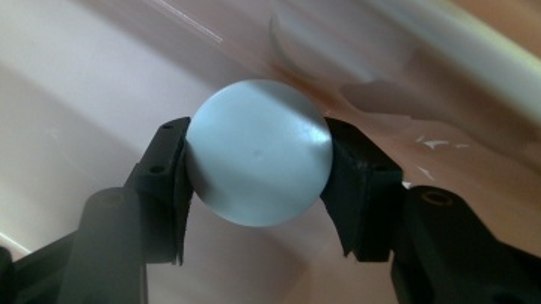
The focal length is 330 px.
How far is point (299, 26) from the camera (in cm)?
14.7
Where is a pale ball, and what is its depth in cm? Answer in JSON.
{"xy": [259, 152], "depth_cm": 8.7}
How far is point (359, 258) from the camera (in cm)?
7.7
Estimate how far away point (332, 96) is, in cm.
15.0
